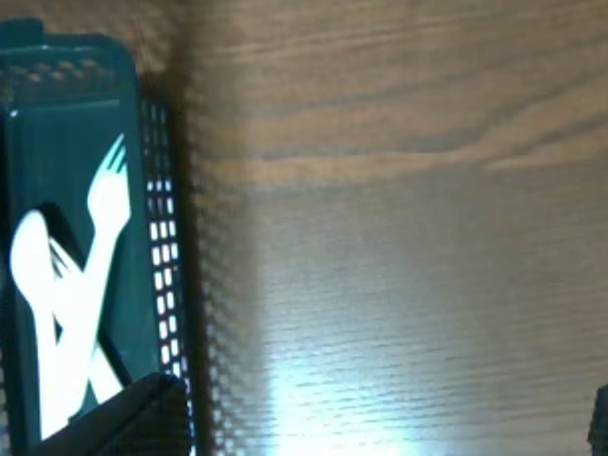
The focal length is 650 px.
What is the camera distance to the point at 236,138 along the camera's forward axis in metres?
0.376

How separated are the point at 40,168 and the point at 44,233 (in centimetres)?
4.0

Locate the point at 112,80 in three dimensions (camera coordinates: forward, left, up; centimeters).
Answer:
(34.4, 9.7, 7.7)

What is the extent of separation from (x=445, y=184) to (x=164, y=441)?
0.286 m

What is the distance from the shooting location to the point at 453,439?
36.3 cm

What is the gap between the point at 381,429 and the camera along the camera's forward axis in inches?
14.56

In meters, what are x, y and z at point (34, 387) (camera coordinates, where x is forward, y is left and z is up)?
(0.393, 0.150, -0.090)

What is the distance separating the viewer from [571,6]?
33.8 cm

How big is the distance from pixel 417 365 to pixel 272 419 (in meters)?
0.089

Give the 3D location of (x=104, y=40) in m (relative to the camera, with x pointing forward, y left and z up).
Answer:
(0.296, 0.087, 0.084)

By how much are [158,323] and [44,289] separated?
0.100 meters

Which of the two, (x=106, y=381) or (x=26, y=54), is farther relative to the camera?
(x=106, y=381)

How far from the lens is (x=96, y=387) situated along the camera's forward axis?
1.252ft

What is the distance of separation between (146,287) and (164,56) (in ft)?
0.479

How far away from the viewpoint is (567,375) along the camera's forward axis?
0.349 m

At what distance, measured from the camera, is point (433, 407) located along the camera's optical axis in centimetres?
36.4

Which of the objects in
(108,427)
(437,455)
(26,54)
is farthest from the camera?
(437,455)

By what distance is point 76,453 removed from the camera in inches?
2.81

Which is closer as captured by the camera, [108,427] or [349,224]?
[108,427]

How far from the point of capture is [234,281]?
0.380 metres

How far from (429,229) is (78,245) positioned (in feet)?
0.659

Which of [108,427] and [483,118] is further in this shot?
[483,118]

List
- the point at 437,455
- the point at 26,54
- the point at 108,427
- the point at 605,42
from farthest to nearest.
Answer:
the point at 437,455 > the point at 605,42 > the point at 26,54 > the point at 108,427
